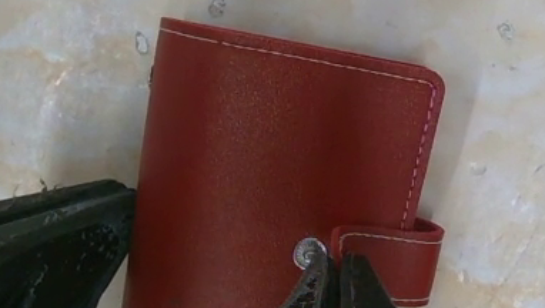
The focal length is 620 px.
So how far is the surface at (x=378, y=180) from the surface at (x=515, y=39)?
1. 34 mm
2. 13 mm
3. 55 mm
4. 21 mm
3.
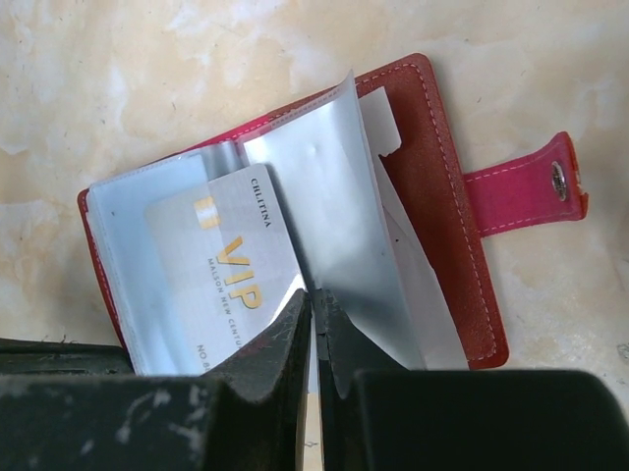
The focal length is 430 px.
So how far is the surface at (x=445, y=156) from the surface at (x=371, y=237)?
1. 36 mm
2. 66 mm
1.
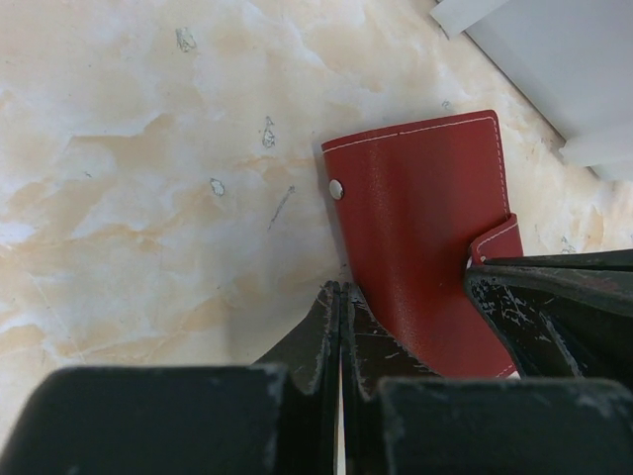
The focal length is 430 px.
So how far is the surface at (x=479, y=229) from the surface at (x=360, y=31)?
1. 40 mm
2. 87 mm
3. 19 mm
2.
